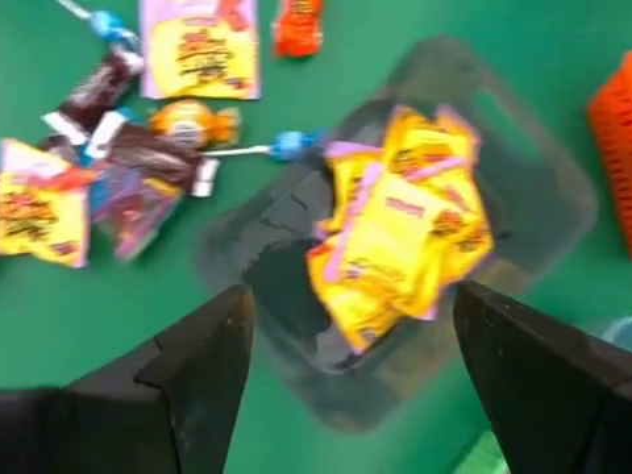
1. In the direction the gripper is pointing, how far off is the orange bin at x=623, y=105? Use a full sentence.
In the gripper's forward direction, the gap from the tips to the orange bin at x=623, y=105 measures 19.6 centimetres.
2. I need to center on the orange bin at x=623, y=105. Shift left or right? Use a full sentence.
To reach the orange bin at x=623, y=105, the hand has to go right.
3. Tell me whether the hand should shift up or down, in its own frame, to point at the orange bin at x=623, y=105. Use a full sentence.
For pointing at the orange bin at x=623, y=105, the required vertical shift in the gripper frame is up.
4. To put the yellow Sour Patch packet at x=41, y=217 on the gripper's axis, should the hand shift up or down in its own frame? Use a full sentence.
In the tool frame, the vertical direction toward the yellow Sour Patch packet at x=41, y=217 is down.
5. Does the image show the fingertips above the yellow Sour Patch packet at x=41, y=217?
No.
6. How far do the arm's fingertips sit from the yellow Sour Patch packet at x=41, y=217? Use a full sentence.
From the end effector fingertips to the yellow Sour Patch packet at x=41, y=217 it is 24.8 centimetres.
